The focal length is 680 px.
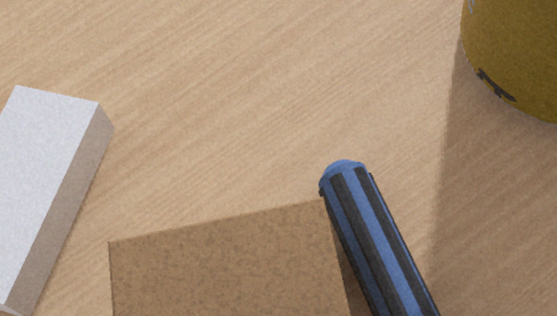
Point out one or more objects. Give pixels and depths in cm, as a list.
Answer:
- screwdriver (381, 262): 15.9 cm
- block (19, 201): 17.7 cm

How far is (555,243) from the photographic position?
17.1cm

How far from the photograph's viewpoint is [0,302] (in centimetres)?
16.4

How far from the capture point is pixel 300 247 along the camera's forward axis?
14.2 centimetres

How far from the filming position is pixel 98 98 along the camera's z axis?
0.682 feet

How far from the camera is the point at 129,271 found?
143 millimetres

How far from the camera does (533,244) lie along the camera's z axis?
0.172m

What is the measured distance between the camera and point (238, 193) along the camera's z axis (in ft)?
0.615

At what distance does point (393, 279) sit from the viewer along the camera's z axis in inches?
6.20
